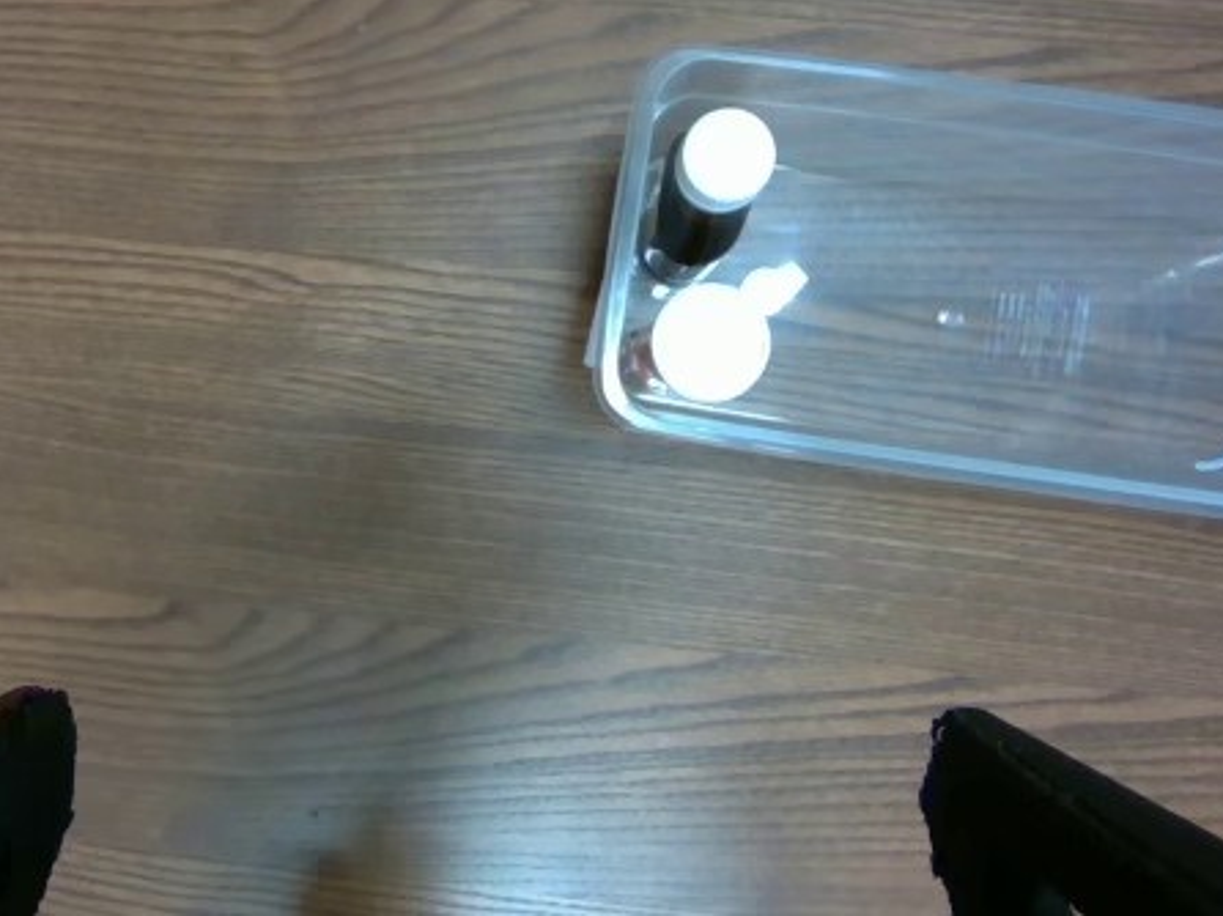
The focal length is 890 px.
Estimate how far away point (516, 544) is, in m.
0.405
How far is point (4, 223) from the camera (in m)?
0.406
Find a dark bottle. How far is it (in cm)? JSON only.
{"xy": [722, 152], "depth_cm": 28.4}
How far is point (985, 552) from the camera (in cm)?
40.0
